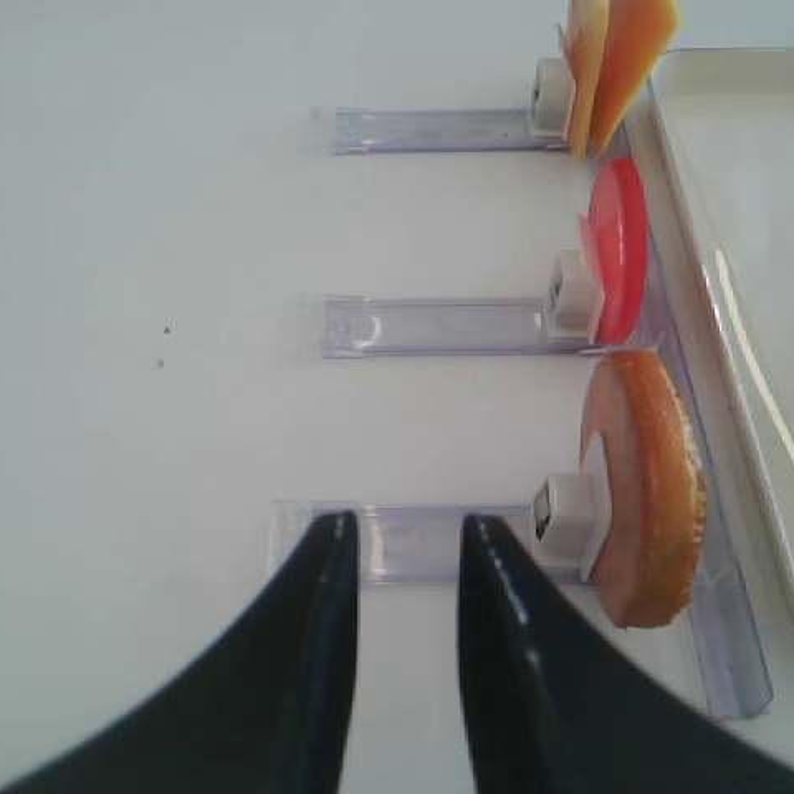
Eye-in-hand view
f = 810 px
**Question:** The tomato slice at (617,205) closer than 0.2 metres to the fingertips?
A. Yes
B. No
**Answer:** B.

